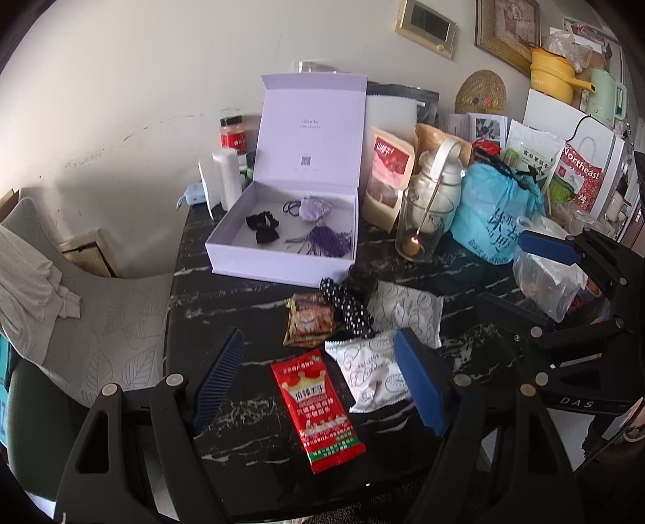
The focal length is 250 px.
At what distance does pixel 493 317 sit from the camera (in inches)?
4.61

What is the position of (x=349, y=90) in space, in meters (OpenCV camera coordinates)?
(0.067, -0.377, 0.452)

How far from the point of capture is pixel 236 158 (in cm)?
46.3

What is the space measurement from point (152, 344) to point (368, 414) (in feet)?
2.05

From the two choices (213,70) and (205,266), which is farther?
(213,70)

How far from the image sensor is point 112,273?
0.74m

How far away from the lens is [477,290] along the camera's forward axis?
37.3 cm

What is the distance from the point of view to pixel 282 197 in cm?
52.9

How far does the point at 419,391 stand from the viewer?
80mm

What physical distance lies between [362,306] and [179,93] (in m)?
0.70

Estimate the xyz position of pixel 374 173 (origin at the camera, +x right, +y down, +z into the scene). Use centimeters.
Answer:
(10.6, -16.8, 45.3)

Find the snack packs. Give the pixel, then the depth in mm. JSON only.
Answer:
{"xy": [377, 369], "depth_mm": 233}

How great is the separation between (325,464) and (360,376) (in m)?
0.10

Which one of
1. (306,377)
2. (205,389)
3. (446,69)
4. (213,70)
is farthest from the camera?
(446,69)

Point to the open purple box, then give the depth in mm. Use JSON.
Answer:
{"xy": [282, 264], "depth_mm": 352}

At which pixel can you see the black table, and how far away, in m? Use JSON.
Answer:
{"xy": [250, 298], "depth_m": 0.353}

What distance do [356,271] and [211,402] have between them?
274mm

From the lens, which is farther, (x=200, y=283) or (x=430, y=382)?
(x=200, y=283)

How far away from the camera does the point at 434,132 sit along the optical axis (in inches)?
17.57

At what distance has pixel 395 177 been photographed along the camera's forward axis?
41.6cm
